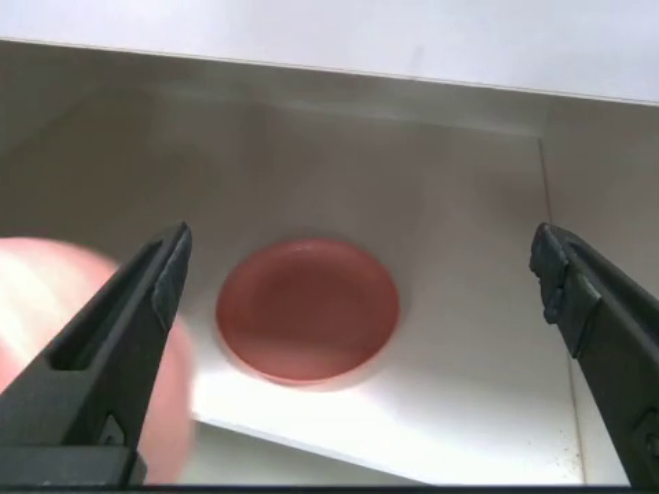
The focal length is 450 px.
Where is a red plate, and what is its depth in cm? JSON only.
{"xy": [306, 309], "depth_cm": 39.9}
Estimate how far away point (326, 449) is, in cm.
32.9
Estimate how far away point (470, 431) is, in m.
0.331
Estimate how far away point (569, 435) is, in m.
0.325
